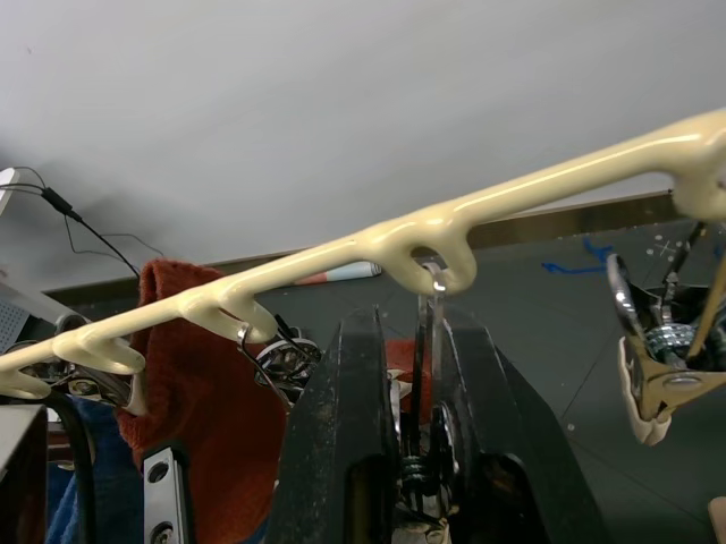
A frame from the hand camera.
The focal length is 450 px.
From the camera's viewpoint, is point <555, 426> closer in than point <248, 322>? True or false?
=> true
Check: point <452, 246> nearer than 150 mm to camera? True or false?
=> true
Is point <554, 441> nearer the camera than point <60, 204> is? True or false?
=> true
